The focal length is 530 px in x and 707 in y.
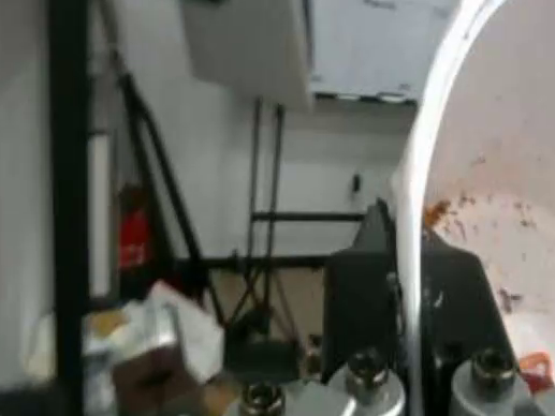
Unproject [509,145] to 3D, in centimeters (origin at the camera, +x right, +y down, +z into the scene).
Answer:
(10.1, -2.1, 21.7)

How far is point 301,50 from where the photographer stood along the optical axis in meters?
1.590

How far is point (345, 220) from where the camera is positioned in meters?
3.133

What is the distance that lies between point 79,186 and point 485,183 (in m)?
0.555

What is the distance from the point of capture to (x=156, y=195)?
264.7 centimetres

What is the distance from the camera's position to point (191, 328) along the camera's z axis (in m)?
1.819

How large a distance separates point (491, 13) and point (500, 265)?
9.6 centimetres

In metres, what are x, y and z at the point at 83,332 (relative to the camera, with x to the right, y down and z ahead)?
(-0.250, 0.124, 0.715)

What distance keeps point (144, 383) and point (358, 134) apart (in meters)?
2.302

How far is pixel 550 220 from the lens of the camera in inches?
9.04

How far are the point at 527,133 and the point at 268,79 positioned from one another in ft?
4.992

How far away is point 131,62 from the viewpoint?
2649mm

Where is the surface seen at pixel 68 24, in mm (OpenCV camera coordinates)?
(-225, -150, 612)

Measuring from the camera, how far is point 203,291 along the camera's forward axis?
247.2 cm

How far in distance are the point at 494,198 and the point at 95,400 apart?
805mm

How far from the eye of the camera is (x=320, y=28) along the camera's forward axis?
8.879 ft

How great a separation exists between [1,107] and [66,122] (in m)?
0.110

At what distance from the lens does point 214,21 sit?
68.46 inches
